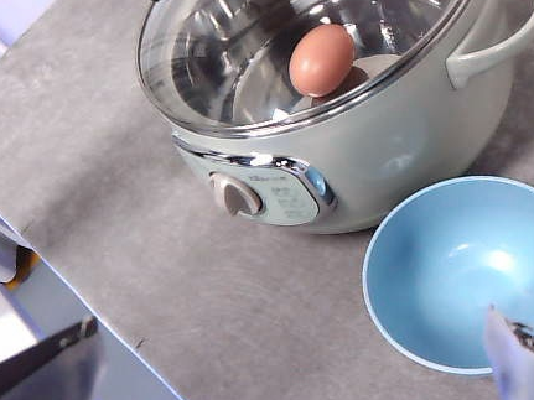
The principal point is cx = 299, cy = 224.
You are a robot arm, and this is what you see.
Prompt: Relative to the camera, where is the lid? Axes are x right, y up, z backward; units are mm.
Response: -67, 147, -453

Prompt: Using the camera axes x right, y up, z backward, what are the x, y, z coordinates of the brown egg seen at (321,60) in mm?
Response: 16, 118, -401

